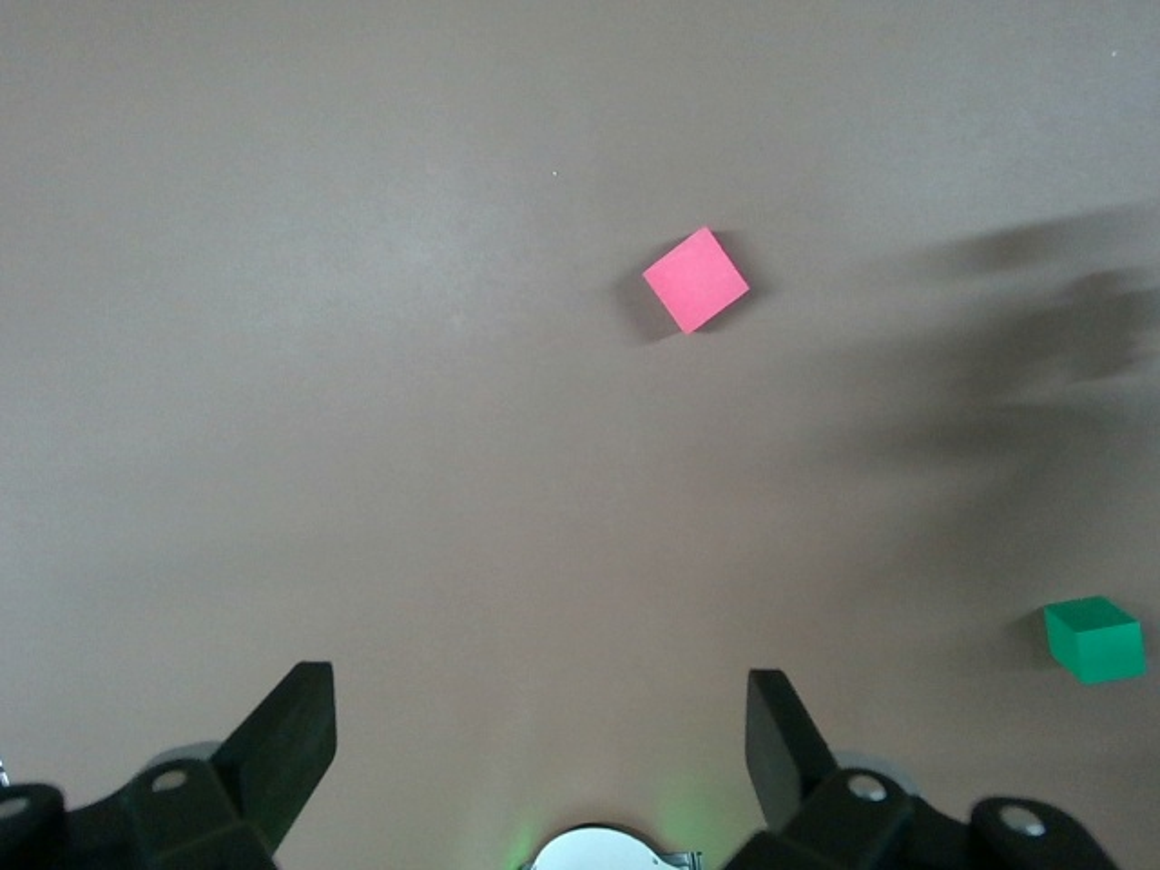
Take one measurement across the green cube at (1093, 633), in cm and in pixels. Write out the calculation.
Actual size ≈ 6.8 cm
Edges: (1088, 599), (1101, 681)
Size in the image = sqrt((1101 - 1088)^2 + (681 - 599)^2) = 83 px
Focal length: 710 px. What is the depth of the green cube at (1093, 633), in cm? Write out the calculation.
Depth = focal length * actual size / size in the image = 710 * 6.8 / 83 = 58.2 cm
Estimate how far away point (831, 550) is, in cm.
63.2
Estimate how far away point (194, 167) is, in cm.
61.2
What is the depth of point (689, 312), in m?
0.549
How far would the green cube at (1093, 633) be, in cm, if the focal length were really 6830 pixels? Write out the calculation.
Depth = focal length * actual size / size in the image = 6830 * 6.8 / 83 = 559.6 cm
